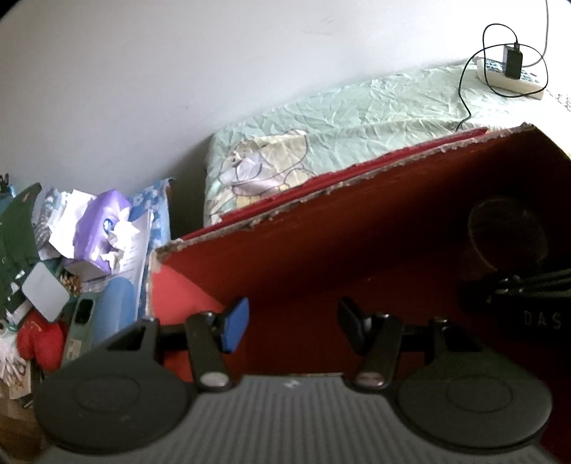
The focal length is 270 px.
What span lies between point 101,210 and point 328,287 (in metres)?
0.405

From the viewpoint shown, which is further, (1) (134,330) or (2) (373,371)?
(1) (134,330)

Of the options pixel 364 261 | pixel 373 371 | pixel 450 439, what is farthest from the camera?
pixel 364 261

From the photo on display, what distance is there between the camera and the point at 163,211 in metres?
0.425

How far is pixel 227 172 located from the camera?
0.399 meters

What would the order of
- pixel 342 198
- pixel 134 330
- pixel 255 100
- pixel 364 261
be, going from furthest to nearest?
pixel 255 100, pixel 364 261, pixel 342 198, pixel 134 330

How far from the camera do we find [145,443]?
3.4 centimetres

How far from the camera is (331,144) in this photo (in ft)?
1.236

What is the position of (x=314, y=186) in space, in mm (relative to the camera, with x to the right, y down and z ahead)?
(12, -29, 148)

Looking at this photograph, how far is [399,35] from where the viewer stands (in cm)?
40.3

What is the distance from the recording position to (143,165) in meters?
0.528

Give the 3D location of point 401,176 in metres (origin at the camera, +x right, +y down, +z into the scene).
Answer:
(0.065, -0.037, 0.149)

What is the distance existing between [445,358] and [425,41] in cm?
63.3

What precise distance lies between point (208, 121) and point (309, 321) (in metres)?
0.451

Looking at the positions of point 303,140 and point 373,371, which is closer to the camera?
point 373,371

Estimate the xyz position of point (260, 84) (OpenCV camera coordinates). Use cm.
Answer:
(-6.5, -29.8, 45.7)

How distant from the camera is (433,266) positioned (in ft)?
0.735

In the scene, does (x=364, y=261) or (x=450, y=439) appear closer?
(x=450, y=439)

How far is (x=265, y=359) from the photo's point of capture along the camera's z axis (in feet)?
0.732

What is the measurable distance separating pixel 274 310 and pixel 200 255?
4.41 inches

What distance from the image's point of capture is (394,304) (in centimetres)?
21.9

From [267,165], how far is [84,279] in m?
0.390

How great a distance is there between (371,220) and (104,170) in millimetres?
617
